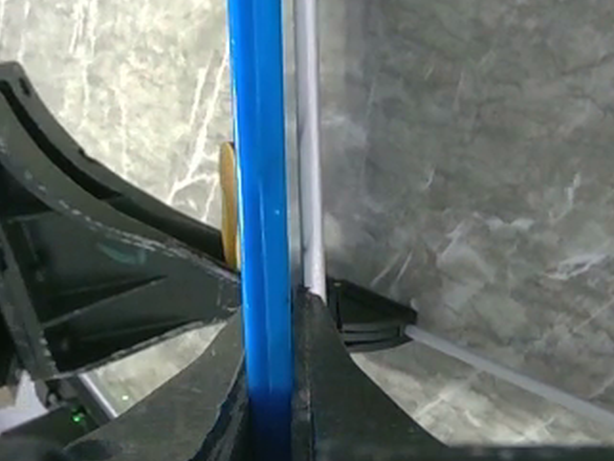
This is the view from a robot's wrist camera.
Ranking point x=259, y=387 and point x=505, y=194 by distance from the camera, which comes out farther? Point x=505, y=194, it's more distant.
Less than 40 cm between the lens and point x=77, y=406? No
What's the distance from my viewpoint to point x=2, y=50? 56.5 cm, roughly.
